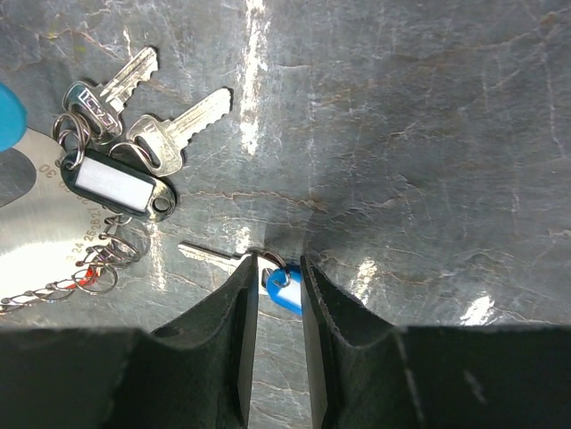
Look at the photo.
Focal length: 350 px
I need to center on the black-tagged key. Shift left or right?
left
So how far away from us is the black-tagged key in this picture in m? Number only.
0.144
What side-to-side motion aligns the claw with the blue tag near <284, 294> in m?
right 0.002
